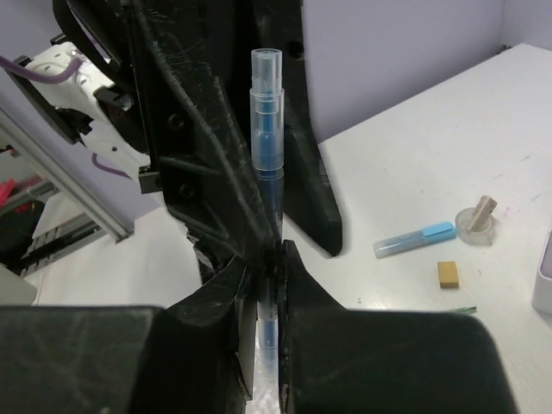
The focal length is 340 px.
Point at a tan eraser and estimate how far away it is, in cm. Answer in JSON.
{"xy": [447, 273], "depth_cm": 44.0}
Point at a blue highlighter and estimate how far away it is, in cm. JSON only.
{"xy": [415, 239], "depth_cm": 49.3}
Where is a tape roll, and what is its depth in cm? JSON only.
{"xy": [477, 221], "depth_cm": 45.9}
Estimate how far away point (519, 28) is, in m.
0.745
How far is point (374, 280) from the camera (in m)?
0.482
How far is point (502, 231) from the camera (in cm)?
46.5
